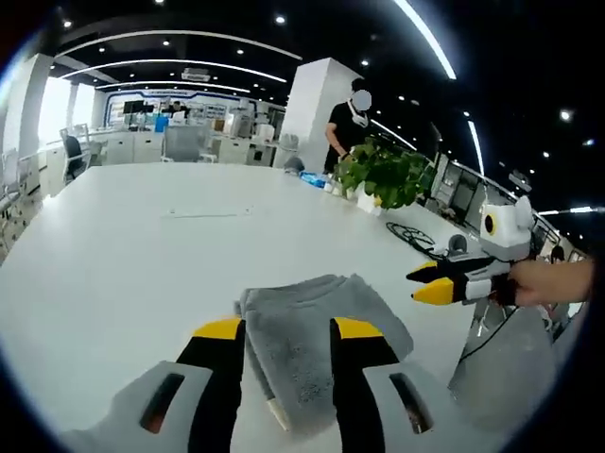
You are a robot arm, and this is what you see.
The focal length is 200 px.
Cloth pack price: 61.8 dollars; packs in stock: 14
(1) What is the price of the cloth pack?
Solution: The cloth pack costs 61.8 dollars.
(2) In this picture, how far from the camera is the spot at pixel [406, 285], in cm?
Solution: 39.4
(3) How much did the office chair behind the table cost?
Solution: I can't tell from the photo how much the chair cost.
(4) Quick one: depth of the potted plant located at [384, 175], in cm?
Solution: 69.0
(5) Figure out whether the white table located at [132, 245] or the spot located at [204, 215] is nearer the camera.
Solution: white table
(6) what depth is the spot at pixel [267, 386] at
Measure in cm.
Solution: 16.1
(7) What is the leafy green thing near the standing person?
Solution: It is a plant.
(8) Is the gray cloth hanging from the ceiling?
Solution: No, the gray cloth is lying on the white table.
